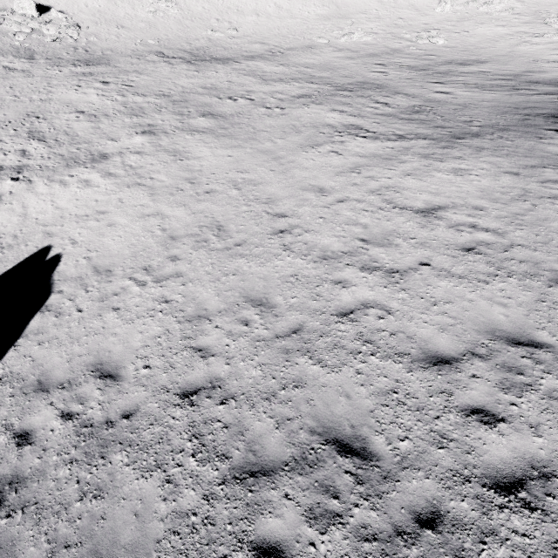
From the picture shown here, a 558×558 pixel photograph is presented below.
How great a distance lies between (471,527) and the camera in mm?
4020

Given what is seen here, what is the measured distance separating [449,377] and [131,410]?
6854 mm

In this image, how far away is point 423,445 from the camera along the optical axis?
488cm

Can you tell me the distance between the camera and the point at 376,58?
27.3 m

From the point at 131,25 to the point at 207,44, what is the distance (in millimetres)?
9733

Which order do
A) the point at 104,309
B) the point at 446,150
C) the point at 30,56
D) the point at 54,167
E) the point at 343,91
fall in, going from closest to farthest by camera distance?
the point at 104,309
the point at 446,150
the point at 54,167
the point at 343,91
the point at 30,56

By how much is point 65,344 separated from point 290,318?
6.32 m

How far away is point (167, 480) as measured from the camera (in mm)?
5137

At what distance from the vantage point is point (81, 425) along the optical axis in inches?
245

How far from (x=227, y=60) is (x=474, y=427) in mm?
34073

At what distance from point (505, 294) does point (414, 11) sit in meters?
44.4

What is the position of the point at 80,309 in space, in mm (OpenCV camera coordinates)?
(-6132, 957, 8625)

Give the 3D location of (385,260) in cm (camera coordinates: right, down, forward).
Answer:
(317, -56, 828)

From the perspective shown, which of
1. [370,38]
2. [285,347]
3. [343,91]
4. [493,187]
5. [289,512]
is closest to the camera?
[289,512]

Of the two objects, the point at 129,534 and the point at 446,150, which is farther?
the point at 446,150

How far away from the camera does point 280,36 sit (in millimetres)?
32656

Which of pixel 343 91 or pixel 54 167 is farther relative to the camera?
pixel 343 91

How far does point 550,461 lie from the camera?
173 inches

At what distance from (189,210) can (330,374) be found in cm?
888

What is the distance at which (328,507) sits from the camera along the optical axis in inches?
176

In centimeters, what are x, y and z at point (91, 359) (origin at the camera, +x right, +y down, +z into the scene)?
(-496, 213, 736)

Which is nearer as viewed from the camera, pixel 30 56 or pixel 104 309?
pixel 104 309

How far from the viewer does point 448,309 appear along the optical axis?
674 cm
